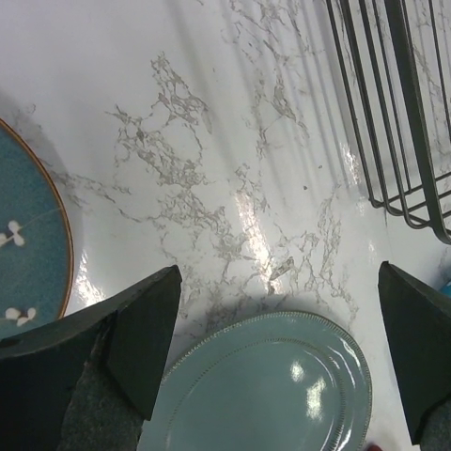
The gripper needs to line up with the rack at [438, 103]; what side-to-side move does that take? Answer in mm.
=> right: 156
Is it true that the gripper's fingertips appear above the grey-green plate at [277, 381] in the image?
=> yes
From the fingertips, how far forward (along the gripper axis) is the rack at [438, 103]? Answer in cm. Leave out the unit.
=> 24.1
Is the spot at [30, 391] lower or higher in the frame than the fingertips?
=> lower
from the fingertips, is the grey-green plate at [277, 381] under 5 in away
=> no
